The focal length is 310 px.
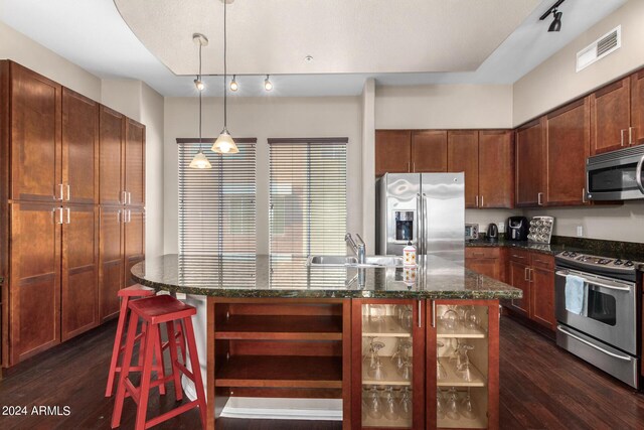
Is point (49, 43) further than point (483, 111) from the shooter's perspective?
No

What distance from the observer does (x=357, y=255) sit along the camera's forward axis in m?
2.47

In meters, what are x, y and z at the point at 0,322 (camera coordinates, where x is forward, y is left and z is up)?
(2.40, 2.46, -0.82)

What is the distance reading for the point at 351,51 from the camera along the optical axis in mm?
2662

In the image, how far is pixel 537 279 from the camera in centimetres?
335

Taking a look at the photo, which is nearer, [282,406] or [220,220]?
[282,406]

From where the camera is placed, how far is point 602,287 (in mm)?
2527

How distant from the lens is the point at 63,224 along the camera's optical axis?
9.37ft

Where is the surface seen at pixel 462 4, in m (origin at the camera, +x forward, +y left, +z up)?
(2.04, -0.91, 1.36)

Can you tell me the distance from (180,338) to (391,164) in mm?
3212

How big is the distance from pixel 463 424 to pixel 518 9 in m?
2.57

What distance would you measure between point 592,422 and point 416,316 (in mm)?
1484

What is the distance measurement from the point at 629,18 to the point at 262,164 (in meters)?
4.06

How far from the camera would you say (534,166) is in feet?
12.6

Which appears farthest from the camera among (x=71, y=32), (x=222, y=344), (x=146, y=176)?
(x=146, y=176)

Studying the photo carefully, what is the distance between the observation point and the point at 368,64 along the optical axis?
288 centimetres

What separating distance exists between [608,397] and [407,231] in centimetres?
214

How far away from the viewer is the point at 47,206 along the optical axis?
2703mm

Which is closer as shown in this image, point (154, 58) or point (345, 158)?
point (154, 58)

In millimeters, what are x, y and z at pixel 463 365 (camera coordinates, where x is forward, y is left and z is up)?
(1742, -783, -831)

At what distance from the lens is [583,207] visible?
3.46 meters

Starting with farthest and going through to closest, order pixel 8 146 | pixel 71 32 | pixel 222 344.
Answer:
1. pixel 71 32
2. pixel 8 146
3. pixel 222 344

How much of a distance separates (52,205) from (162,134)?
2.18 meters
